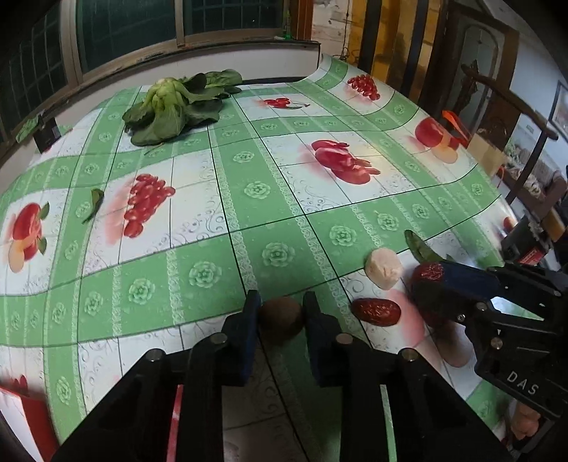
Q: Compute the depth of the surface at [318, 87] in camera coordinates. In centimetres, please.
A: Roughly 39.4 centimetres
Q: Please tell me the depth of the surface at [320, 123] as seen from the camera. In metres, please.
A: Roughly 0.278 metres
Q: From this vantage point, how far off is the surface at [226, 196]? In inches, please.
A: Roughly 6.9 inches
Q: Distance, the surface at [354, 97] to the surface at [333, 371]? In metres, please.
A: Roughly 0.445 metres
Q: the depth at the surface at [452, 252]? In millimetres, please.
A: Roughly 153 millimetres
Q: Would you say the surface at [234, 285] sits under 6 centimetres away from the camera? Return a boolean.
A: False
